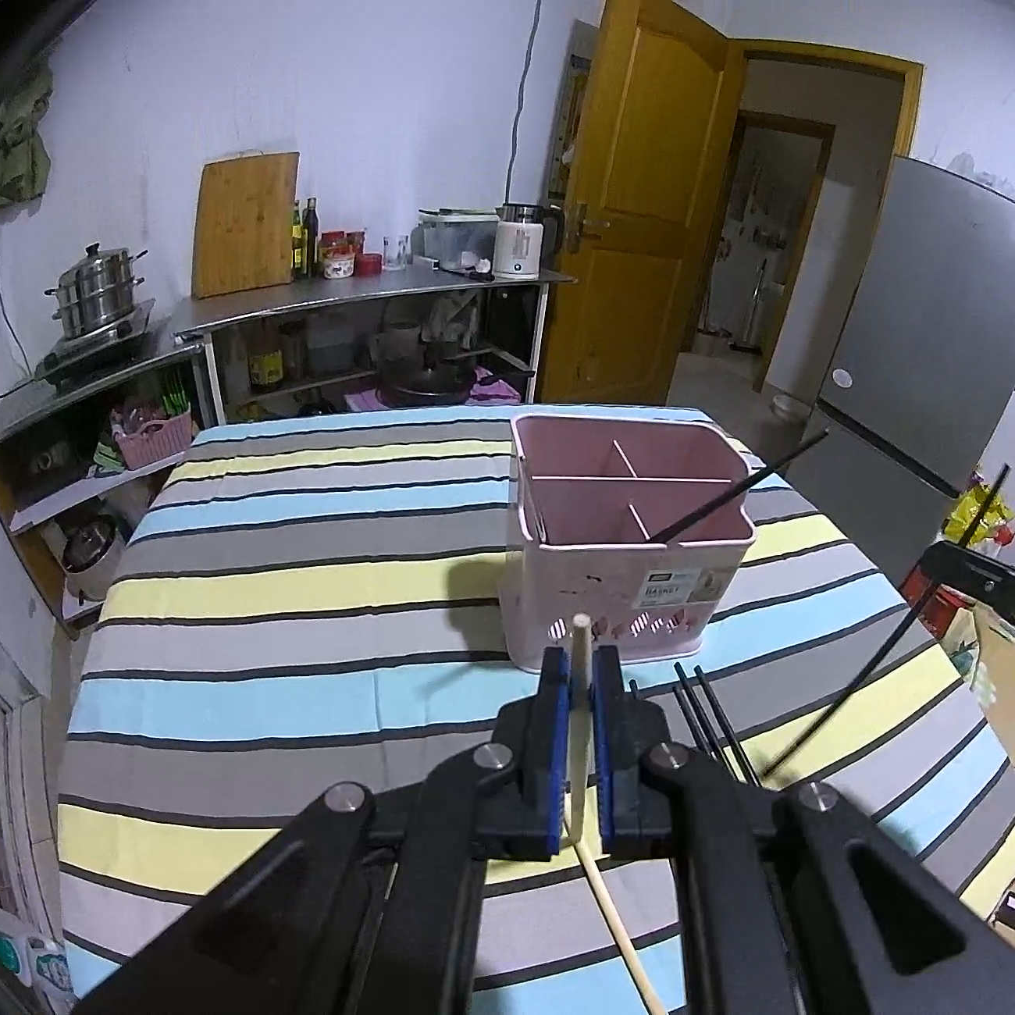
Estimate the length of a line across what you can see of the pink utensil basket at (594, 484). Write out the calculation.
True span ≈ 16.4 cm
Edge pixels: (622, 659), (636, 420)
Span in pixels = √((636 − 622)² + (659 − 420)²) = 239 px
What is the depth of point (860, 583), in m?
0.42
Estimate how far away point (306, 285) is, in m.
1.06
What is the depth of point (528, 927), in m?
0.18
